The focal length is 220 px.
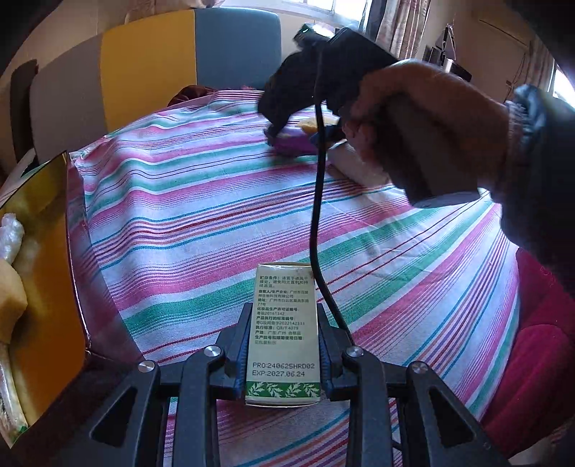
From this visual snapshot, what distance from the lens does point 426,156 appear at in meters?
0.083

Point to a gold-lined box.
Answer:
[40,259]

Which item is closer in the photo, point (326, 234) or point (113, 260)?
point (113, 260)

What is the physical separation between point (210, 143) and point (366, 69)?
0.220 m

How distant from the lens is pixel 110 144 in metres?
0.223

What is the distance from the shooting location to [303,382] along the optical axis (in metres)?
0.077

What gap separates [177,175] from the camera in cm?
20.6

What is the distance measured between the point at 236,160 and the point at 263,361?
0.220 metres

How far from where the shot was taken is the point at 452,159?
0.230 ft

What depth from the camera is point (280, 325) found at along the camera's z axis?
0.309 ft

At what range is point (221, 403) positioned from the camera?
9.3cm

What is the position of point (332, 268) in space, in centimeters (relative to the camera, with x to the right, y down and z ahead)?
(3.7, 1.3, 15.9)

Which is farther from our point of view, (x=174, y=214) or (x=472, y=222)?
(x=472, y=222)

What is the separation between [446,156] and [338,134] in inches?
6.68

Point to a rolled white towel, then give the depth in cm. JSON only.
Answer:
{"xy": [359, 167], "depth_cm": 21.4}

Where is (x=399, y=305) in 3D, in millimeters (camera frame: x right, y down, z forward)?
(87, 41, 144)

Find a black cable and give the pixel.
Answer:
(316, 216)

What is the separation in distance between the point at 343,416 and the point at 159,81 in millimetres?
978

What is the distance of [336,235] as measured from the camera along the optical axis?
0.591ft

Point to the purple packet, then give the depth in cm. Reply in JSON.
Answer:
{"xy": [293, 142], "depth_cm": 23.3}

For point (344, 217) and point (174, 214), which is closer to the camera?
point (174, 214)
